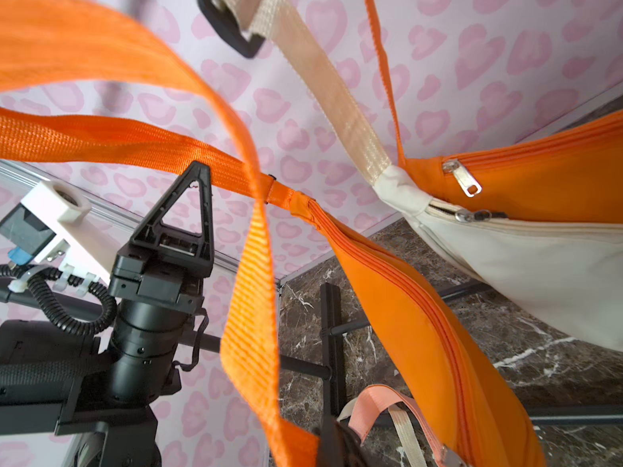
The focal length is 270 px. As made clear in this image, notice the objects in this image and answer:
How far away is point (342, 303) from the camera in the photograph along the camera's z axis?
620 mm

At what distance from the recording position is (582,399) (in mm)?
353

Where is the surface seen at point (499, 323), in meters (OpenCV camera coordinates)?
(0.291, 0.131, 0.435)

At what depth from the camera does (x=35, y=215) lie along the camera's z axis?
0.582ft

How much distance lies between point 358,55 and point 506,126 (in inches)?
9.83

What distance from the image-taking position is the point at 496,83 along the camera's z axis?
39.4 cm

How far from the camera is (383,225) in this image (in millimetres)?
646

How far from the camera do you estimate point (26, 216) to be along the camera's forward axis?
176mm

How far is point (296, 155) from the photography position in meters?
0.55

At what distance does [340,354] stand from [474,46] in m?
0.53

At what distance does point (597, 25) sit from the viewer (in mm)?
328

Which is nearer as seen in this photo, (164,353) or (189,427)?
(164,353)

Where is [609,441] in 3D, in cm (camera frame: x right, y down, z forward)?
(33.9, 22.2, 32.7)

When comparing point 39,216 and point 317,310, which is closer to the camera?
point 39,216

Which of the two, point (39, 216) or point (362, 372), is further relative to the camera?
point (362, 372)

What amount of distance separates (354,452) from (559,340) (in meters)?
0.46

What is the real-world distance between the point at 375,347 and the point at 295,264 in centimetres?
36.4

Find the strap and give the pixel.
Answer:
(253,291)
